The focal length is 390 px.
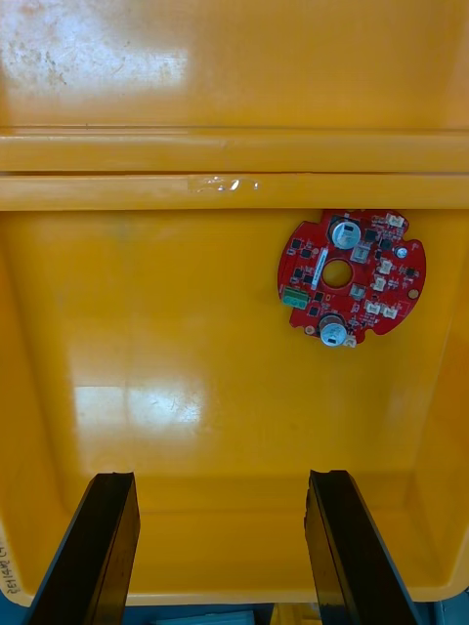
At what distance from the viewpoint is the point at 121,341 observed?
0.886 ft

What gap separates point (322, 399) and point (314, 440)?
40 mm

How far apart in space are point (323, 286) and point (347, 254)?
0.082 ft

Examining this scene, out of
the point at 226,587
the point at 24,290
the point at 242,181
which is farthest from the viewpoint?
the point at 226,587

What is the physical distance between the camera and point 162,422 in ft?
0.975

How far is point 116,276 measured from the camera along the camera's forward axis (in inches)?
9.92

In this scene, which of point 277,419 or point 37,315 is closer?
point 37,315

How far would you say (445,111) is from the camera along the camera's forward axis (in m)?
0.218

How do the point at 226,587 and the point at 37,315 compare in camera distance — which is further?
the point at 226,587

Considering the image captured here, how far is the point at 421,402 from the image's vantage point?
0.294m

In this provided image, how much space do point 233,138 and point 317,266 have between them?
10.9cm

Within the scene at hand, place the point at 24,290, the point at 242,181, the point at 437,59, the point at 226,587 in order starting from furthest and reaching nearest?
the point at 226,587 → the point at 24,290 → the point at 437,59 → the point at 242,181

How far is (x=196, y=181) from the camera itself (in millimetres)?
168

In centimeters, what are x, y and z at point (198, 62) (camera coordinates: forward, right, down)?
(20.6, -1.4, -13.1)

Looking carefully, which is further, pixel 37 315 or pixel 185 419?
pixel 185 419

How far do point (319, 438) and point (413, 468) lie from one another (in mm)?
89

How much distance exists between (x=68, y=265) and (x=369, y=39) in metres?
0.219

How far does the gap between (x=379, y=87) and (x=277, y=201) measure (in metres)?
0.107

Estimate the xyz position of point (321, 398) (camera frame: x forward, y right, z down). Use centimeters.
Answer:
(29.1, 7.3, 7.3)

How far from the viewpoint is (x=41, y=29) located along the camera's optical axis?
0.199 meters

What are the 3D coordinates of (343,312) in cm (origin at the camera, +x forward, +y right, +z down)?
(25.2, 7.8, 0.6)

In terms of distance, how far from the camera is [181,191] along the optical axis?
16.9 cm

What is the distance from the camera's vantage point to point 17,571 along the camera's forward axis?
27.4 centimetres
